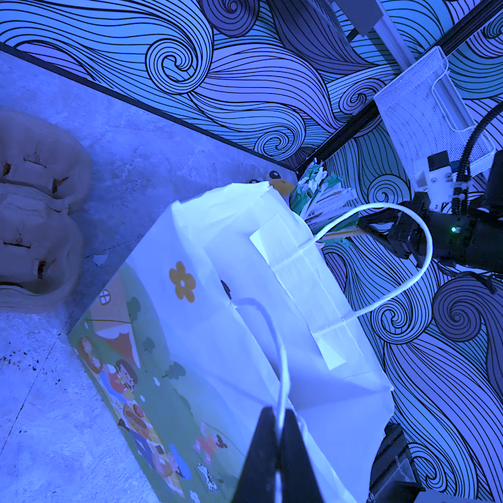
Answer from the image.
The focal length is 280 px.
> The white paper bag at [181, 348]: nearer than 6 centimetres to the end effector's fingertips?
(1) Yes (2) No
2
